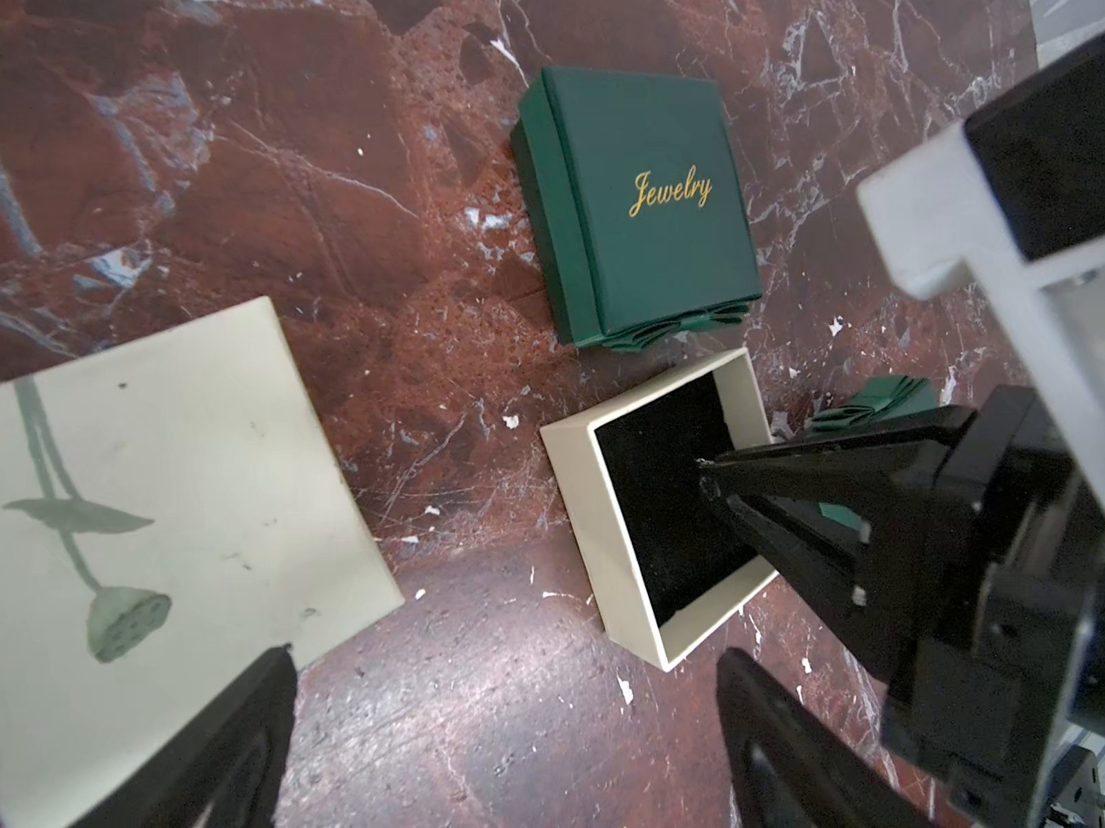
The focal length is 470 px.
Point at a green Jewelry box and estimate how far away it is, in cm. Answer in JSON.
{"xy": [621, 142], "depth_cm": 16.2}
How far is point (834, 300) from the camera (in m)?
0.274
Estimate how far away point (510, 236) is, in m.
0.180
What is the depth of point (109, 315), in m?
0.125
